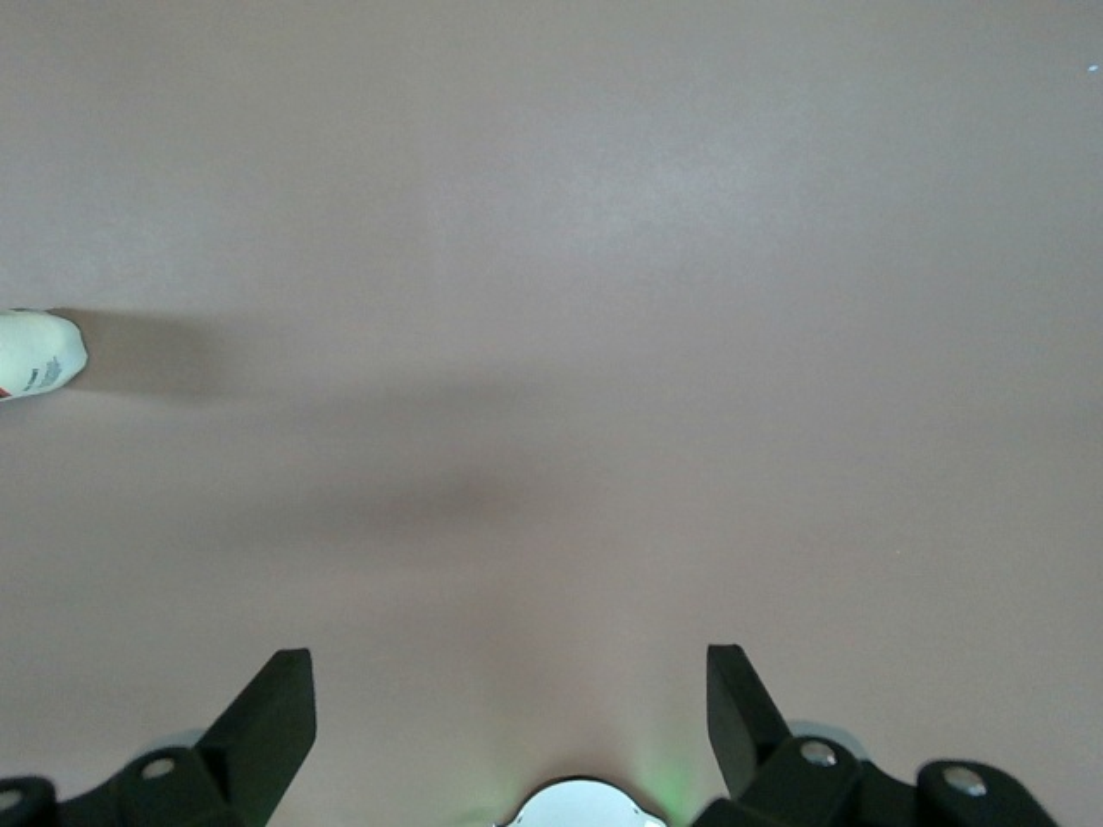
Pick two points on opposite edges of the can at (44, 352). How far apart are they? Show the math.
True size ~ 7.1 cm
Opposite edges: (44, 312), (44, 393)
Size in the image = 393 - 312 = 81 px
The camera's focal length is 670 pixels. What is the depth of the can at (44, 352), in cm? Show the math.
Depth = focal length * true size / size in the image = 670 * 7.1 / 81 = 58.7 cm
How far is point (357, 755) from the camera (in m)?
0.714
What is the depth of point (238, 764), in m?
0.114
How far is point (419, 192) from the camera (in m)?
0.587
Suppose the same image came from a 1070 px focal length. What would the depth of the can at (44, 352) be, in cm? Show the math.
Depth = focal length * true size / size in the image = 1070 * 7.1 / 81 = 93.8 cm
